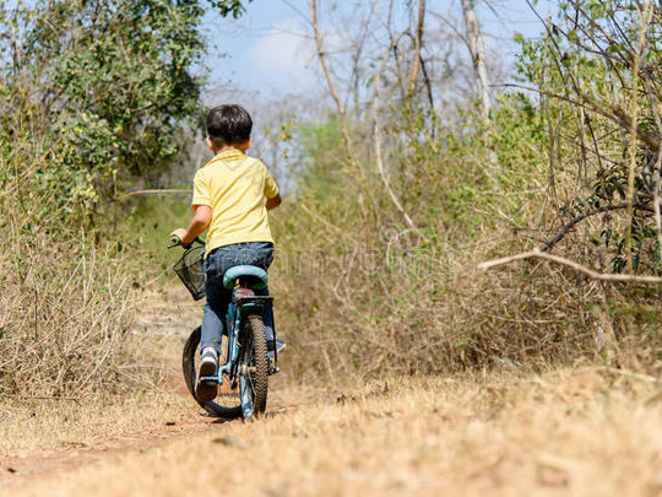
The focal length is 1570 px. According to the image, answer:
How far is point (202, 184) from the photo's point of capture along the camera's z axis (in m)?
10.5

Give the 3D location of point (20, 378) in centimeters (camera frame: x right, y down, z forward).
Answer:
(-256, 107, 1291)

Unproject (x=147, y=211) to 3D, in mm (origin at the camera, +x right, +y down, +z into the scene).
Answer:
(-3442, -691, 29500)

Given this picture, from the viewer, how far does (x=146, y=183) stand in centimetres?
2480

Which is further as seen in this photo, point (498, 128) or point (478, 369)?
point (498, 128)

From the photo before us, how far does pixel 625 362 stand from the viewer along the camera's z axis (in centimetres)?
739

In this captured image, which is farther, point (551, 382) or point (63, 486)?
point (551, 382)

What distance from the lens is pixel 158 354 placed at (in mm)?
18125

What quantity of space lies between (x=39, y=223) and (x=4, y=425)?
14.4 ft

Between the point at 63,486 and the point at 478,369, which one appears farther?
the point at 478,369

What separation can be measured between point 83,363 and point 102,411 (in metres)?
0.93

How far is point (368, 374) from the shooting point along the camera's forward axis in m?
17.1

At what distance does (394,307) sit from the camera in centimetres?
1583

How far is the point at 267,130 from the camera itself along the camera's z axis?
2194cm

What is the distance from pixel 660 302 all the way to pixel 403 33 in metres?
14.1

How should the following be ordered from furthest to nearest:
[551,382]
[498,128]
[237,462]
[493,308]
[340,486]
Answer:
[498,128]
[493,308]
[551,382]
[237,462]
[340,486]

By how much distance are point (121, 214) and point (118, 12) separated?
274 centimetres

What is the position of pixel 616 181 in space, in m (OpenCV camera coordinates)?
(1.95, -0.46, 10.73)

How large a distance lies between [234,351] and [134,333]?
5367mm

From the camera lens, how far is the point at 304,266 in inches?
846

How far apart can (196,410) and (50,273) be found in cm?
215

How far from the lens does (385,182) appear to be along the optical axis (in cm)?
1981

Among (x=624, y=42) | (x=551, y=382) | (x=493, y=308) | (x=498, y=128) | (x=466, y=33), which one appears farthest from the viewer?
(x=466, y=33)
